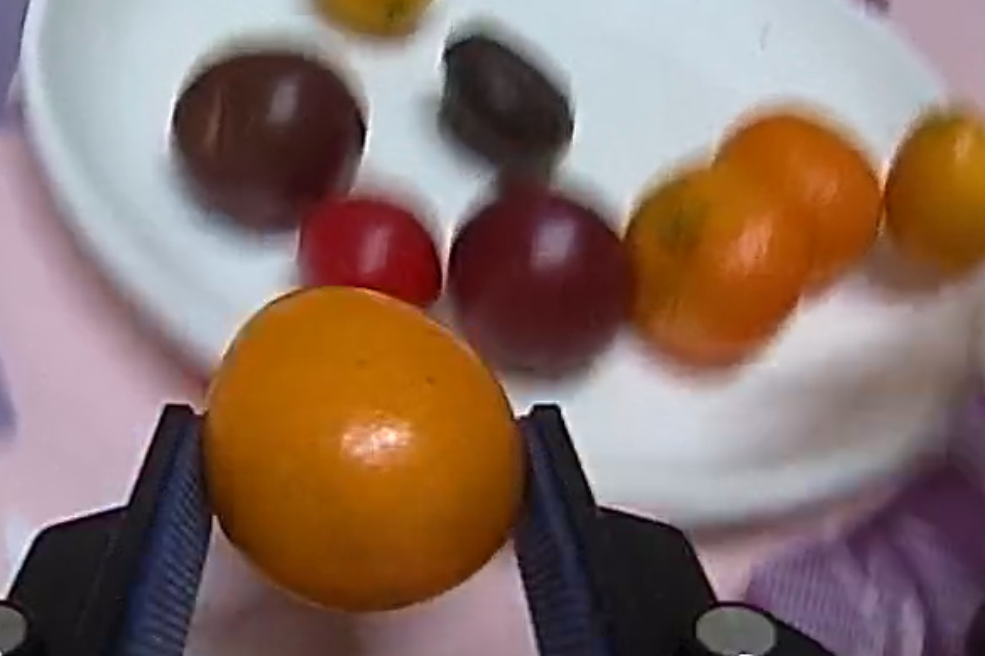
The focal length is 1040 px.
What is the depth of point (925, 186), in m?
0.217
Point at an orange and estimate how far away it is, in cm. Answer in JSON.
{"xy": [357, 438], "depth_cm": 10.4}
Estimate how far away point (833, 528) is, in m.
0.196
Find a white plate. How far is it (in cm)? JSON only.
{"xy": [658, 2], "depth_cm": 33.4}
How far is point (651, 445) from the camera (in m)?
0.204
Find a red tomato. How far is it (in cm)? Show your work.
Location: (357, 239)
Edges: (299, 233), (440, 260)
Size in the image = sqrt((440 - 299)^2 + (260 - 233)^2) = 144 px
Actual size ≈ 2.8 cm
Distance from the camera = focal length * actual size / size in the image = 1040 * 2.8 / 144 = 20.2 cm
